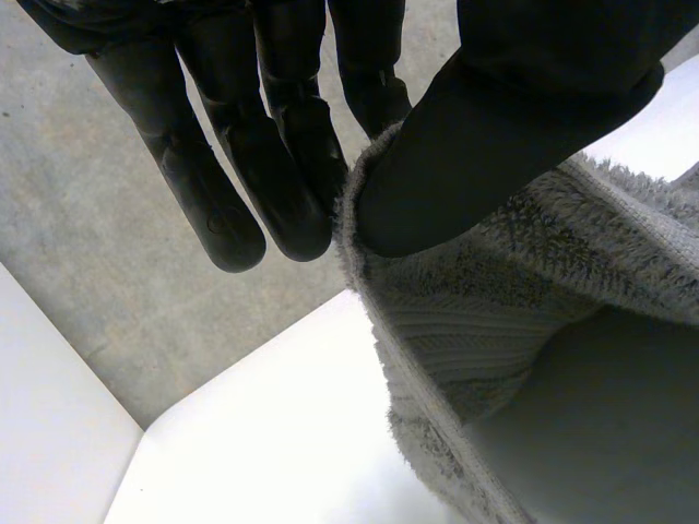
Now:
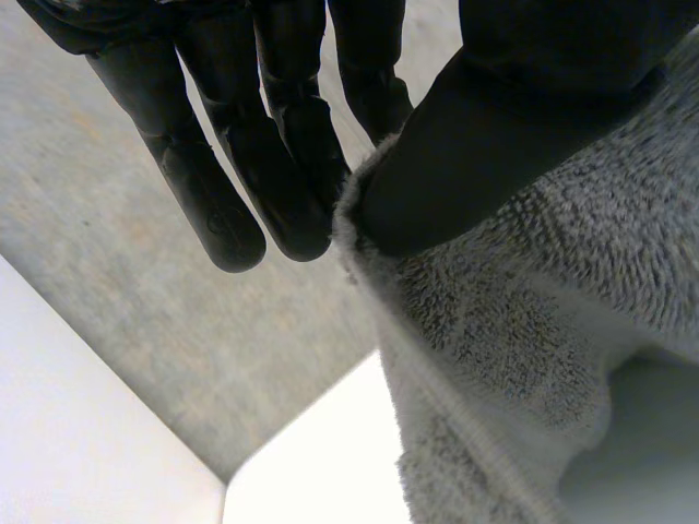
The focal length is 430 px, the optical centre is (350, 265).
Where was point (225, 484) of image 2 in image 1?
[143, 429]
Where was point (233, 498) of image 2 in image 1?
[147, 443]
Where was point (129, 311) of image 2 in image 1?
[50, 223]
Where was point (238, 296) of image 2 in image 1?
[179, 222]
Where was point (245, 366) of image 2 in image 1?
[179, 302]
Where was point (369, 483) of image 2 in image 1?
[293, 430]
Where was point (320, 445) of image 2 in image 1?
[250, 392]
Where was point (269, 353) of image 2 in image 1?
[208, 290]
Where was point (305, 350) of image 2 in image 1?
[249, 293]
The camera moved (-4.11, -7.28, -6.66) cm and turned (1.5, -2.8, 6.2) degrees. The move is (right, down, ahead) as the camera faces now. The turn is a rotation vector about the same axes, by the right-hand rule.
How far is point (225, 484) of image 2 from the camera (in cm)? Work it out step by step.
Same point in image 1: (143, 429)
Lens distortion: small
With the camera's turn undone = (143, 429) rotated by (-1.5, 2.8, -6.2) degrees = (185, 459)
Disparity in x = 185 − 225 = -40 px
Pixels from centre = 185 − 350 = -165 px
Depth = (focal length × move right − pixels from centre × move ahead) ÷ disparity = (430 × (-4.11) − (-165) × (-6.66)) ÷ (-40) = (-1767.3 − 1098.9) ÷ (-40) = -2866.2 ÷ (-40) = 71.7 cm
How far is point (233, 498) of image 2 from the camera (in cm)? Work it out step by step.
Same point in image 1: (147, 443)
Lens distortion: small
With the camera's turn undone = (147, 443) rotated by (-1.5, 2.8, -6.2) degrees = (191, 472)
Disparity in x = 191 − 233 = -42 px
Pixels from centre = 191 − 350 = -159 px
Depth = (focal length × move right − pixels from centre × move ahead) ÷ disparity = (430 × (-4.11) − (-159) × (-6.66)) ÷ (-42) = (-1767.3 − 1058.94) ÷ (-42) = -2826.24 ÷ (-42) = 67.3 cm
